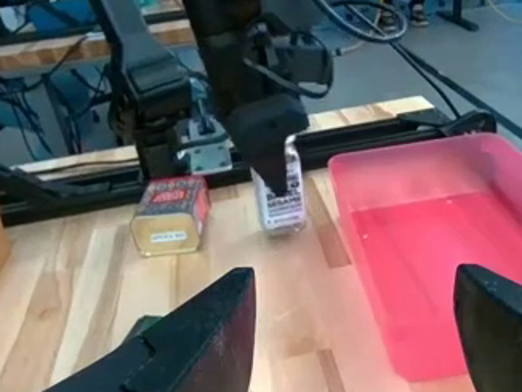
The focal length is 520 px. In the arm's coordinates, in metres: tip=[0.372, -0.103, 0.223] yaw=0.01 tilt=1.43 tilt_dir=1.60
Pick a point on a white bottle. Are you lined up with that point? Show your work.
White bottle: at (281, 208)
Spot straight below the gripper: below the image
Error right in the image ≈ -0.073 m
Error up in the image ≈ 0.387 m
Image right, in the arm's axes = (cos(yaw), sin(yaw)) = (cos(0.01), sin(0.01)) = (1.000, 0.010)
Image up, in the arm's axes = (-sin(yaw), cos(yaw)) = (-0.010, 1.000)
Move = error right × image right + error up × image up = -0.073 × (1.000, 0.010) + 0.387 × (-0.010, 1.000) = (-0.077, 0.386) m
Goal = tip + move = (0.372, -0.103) + (-0.077, 0.386) = (0.295, 0.283) m
Distance to move = √((-0.077)² + 0.386²) = 0.394 m
Lined up (within 0.02 m)? 0.394 ≥ 0.02, so no
